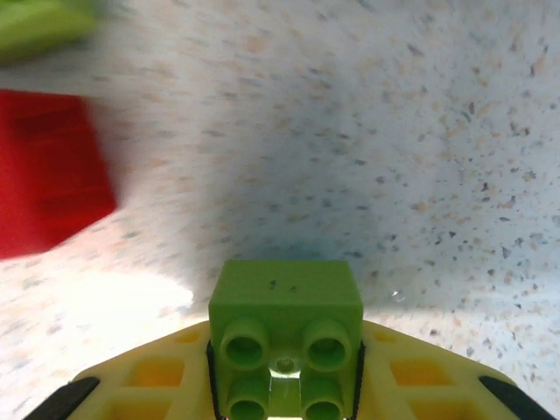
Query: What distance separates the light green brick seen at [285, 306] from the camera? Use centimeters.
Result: 7.1 cm
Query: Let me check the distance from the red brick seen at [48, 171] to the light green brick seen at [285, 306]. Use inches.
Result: 2.2 in
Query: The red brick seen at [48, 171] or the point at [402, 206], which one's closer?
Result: the red brick seen at [48, 171]
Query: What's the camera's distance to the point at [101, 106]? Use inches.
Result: 3.5 in
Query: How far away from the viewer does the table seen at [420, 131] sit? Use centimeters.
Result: 9.0 cm
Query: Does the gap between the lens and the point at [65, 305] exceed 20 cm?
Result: nope
